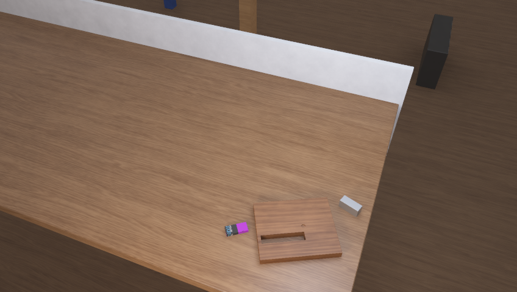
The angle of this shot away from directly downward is 45 deg.
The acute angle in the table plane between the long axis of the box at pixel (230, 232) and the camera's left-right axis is 15 deg.
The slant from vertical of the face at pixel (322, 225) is 90 deg.
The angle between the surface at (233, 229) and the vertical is 90 deg.
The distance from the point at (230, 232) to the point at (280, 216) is 12.6 cm.
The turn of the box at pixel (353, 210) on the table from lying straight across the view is 41 deg.
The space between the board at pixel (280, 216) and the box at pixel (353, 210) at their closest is 2.7 cm.
